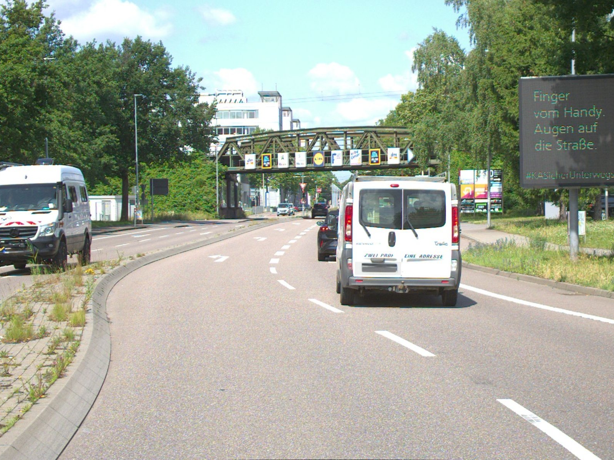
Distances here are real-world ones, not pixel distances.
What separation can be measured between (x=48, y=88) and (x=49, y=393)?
6428 cm

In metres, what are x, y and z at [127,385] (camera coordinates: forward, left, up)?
(11.21, 1.53, -1.32)

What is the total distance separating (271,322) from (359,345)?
10.2ft

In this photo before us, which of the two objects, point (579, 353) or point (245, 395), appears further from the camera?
point (579, 353)

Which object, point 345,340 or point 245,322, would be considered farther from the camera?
point 245,322

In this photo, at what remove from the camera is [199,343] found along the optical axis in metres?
14.9

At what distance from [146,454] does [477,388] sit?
12.6 ft

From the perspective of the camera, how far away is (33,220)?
106ft

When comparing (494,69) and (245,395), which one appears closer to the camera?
(245,395)

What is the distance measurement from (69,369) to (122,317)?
791cm

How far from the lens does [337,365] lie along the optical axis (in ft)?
42.1

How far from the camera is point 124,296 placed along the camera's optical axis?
2280 cm

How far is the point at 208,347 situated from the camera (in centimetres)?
1431

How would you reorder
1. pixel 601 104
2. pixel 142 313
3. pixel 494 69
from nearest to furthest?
pixel 142 313 → pixel 601 104 → pixel 494 69

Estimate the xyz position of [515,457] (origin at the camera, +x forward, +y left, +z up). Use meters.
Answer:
(8.03, -1.28, -1.39)

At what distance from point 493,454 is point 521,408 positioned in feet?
6.60

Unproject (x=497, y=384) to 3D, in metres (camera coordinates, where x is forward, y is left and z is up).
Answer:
(11.46, -1.66, -1.34)

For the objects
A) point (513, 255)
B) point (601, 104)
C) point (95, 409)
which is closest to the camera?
point (95, 409)

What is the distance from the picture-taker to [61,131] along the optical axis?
70379 mm

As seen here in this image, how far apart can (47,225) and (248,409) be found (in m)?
22.8

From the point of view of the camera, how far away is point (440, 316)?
19049mm

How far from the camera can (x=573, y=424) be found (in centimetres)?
933

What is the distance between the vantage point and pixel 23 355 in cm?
1205
